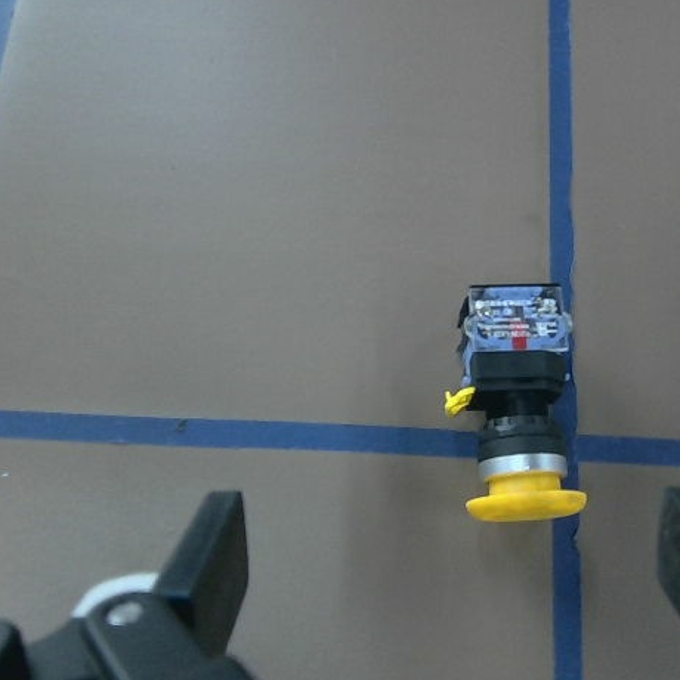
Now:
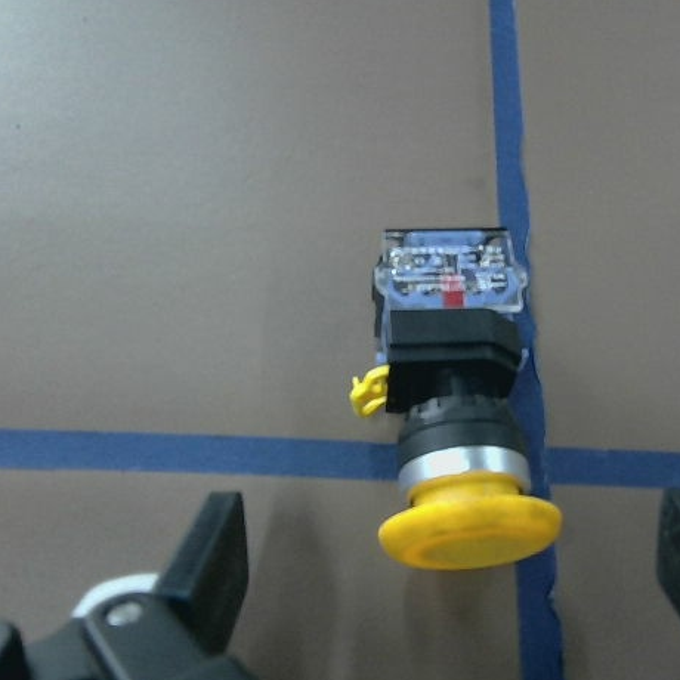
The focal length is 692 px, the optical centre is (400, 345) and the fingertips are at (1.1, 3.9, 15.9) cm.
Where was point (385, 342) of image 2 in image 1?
[469, 369]
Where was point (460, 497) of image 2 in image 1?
[522, 486]
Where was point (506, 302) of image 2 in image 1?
[556, 344]
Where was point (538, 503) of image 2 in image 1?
[573, 493]
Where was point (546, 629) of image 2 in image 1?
[570, 559]
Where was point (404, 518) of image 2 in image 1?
[485, 499]
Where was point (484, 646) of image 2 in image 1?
[529, 568]
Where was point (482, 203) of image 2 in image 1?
[538, 237]
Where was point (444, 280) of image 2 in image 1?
[513, 327]
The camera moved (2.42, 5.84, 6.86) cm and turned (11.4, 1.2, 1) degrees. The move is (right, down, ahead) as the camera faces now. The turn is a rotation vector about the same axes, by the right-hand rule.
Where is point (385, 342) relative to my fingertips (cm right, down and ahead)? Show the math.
Same point in image 1: (469, 369)
Lens distortion: small
Without the rotation = (469, 369) rotated by (-11.4, -1.2, -1) degrees = (458, 508)
Shift in y = 508 − 342 = 166 px
Pixels from centre = 508 − 345 = 163 px
Depth = (focal length × move down − pixels from centre × move ahead) / shift = (692 × 5.84 − 163 × 6.86) / 166 = (4041.28 − 1118.18) / 166 = 2923.1 / 166 = 17.6 cm
Right of the camera = (x − centre x) × depth / focal length = (385 − 400) × 17.6 / 692 = -0.4 cm
Down from the camera = (y − centre y) × depth / focal length = (342 − 345) × 17.6 / 692 = -0.1 cm
From the fingertips = (right, down, depth) − fingertips = (-0.4, -0.1, 17.6) − (1.1, 3.9, 15.9) = (-1.5, -4.0, 1.7) cm
Between the fingers? no
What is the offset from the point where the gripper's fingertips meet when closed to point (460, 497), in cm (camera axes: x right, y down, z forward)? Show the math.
Same point in image 1: (522, 486)
Lens distortion: small
Without the rotation = (522, 486) rotated by (-11.4, -1.2, -1) degrees = (518, 634)
Shift in y = 634 − 497 = 137 px
Pixels from centre = 634 − 345 = 289 px
Depth = (focal length × move down − pixels from centre × move ahead) / shift = (692 × 5.84 − 289 × 6.86) / 137 = (4041.28 − 1982.54) / 137 = 2058.74 / 137 = 15.0 cm
Right of the camera = (x − centre x) × depth / focal length = (460 − 400) × 15.0 / 692 = 1.3 cm
Down from the camera = (y − centre y) × depth / focal length = (497 − 345) × 15.0 / 692 = 3.3 cm
From the fingertips = (right, down, depth) − fingertips = (1.3, 3.3, 15.0) − (1.1, 3.9, 15.9) = (0.2, -0.6, -0.9) cm
Between the fingers? yes
